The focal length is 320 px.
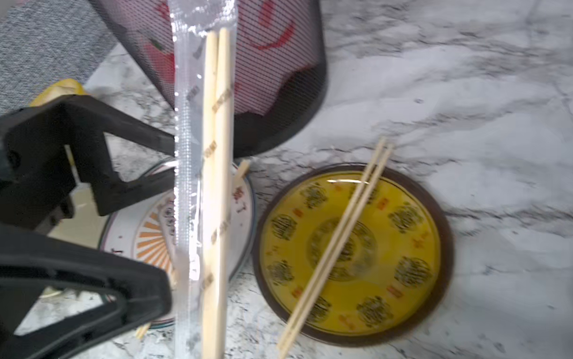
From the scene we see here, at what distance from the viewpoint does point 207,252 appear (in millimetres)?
95

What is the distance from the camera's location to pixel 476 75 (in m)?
0.361

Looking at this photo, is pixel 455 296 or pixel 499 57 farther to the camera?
pixel 499 57

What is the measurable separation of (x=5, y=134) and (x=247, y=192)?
23.6 cm

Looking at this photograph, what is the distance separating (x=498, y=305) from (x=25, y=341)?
27.3cm

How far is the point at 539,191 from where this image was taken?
284 mm

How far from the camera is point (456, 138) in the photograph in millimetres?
328

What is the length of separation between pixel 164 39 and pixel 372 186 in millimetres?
210

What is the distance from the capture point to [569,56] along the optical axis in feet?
1.137

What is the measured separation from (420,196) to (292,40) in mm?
170

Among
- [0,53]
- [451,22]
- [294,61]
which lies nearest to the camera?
[294,61]

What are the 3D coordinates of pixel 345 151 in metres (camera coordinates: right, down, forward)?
(0.055, -0.025, 0.351)

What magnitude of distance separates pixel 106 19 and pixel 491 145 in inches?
13.90

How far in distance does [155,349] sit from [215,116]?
26.5 centimetres

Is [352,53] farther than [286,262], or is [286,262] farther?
[352,53]

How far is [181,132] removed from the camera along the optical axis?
102 mm

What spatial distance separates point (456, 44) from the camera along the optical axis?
392mm

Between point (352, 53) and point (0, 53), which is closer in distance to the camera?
point (352, 53)

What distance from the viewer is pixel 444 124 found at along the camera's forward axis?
339mm

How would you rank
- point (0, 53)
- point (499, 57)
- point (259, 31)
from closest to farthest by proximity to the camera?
point (259, 31) < point (499, 57) < point (0, 53)

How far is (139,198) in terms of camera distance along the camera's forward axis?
165mm

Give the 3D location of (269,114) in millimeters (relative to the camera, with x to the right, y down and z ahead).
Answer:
(-23, -65, 354)

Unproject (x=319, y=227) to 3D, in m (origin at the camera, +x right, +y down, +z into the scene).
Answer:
(0.026, 0.042, 0.305)
